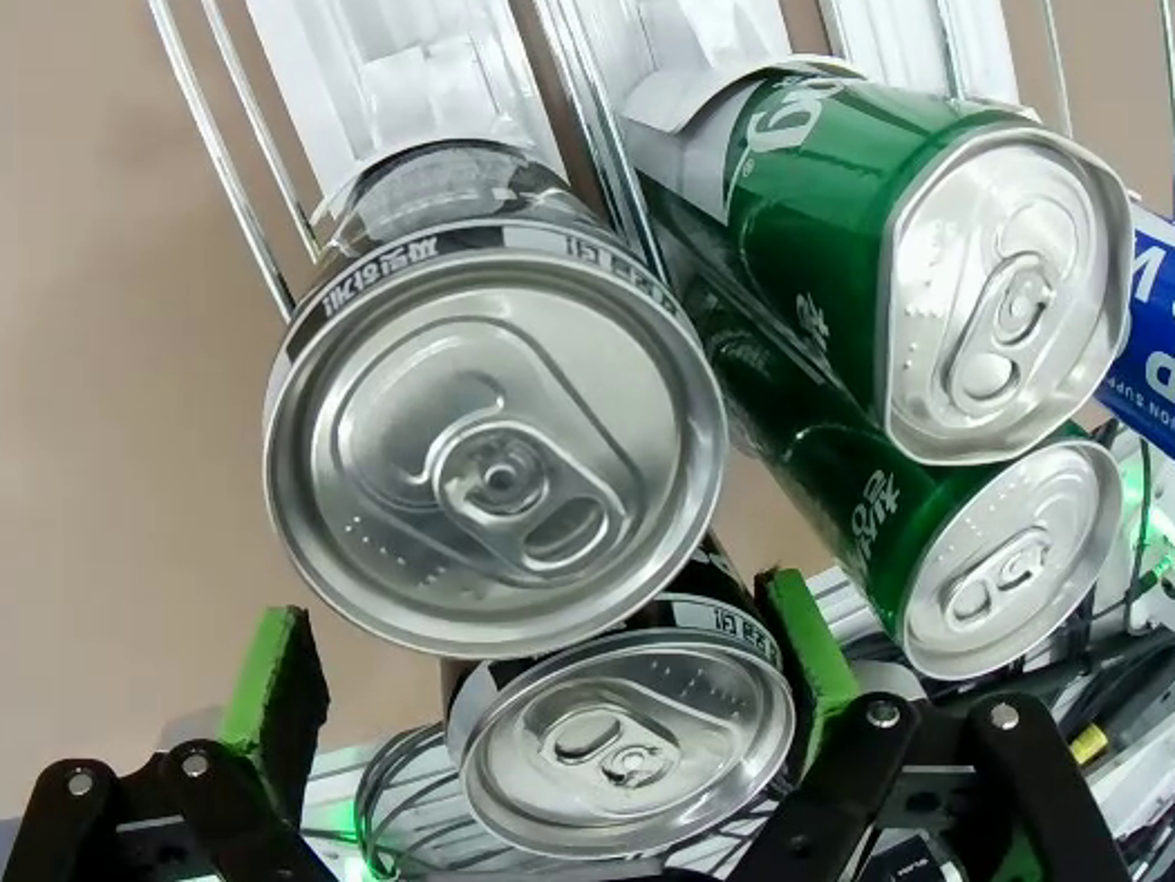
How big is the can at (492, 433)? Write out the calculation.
Real size ~ 5.7 cm
Opposite edges: (394, 641), (594, 221)
Size in the image = sqrt((594 - 394)**2 + (641 - 221)**2) = 465 px
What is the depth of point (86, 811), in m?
0.078
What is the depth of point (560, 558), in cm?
9.7
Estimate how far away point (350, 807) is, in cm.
50.3
